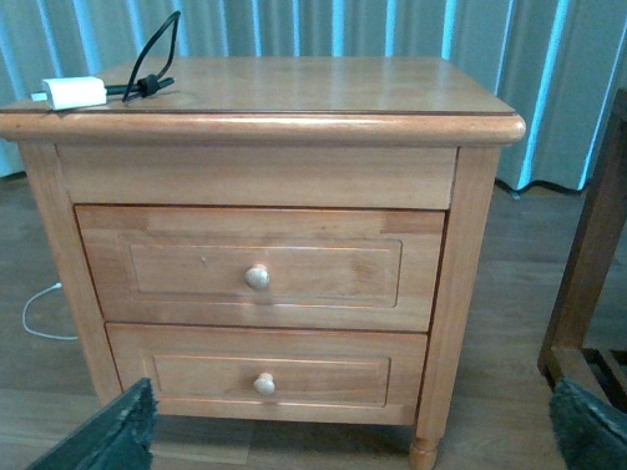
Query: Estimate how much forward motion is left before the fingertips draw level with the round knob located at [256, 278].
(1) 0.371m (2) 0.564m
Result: 1
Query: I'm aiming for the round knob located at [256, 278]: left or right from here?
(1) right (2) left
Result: 2
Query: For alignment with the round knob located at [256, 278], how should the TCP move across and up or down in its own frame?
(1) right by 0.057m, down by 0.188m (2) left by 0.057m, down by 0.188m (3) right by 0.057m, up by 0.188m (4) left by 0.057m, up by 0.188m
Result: 2
